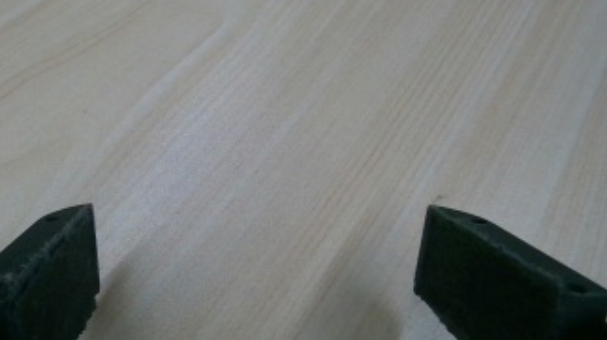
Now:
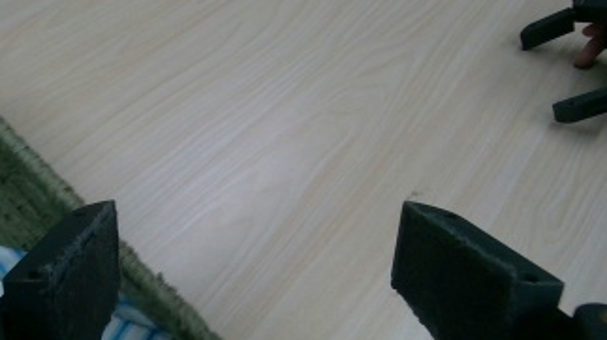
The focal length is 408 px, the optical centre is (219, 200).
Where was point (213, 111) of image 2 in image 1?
out of view
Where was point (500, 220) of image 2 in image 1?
[573, 179]
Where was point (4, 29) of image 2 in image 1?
out of view
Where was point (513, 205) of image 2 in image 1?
[598, 141]
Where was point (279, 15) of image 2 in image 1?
out of view
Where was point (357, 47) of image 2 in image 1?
out of view
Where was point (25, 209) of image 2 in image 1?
out of view
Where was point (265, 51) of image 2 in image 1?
out of view
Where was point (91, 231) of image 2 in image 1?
on the gripper
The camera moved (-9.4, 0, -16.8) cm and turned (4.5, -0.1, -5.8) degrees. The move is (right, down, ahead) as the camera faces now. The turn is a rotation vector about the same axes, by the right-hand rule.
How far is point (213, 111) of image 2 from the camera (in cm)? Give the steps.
In image 1: out of view, so can't triangulate
Depth by eye ≈ 32.3 cm
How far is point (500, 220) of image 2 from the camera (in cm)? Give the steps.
In image 1: (573, 179)
Lens distortion: small
Corrected for the turn = (573, 179) rotated by (-4.5, 0.1, 5.8) degrees = (574, 247)
Parallax in x = 574 - 500 = 74 px
Pixels from centre = 574 - 219 = 355 px
Depth = (focal length · move right - pixels from centre · move ahead) / parallax = (408 · (-9.4) - 355 · (-16.8)) / 74 = (-3835.2 - (-5964)) / 74 = 2128.8 / 74 = 28.8 cm
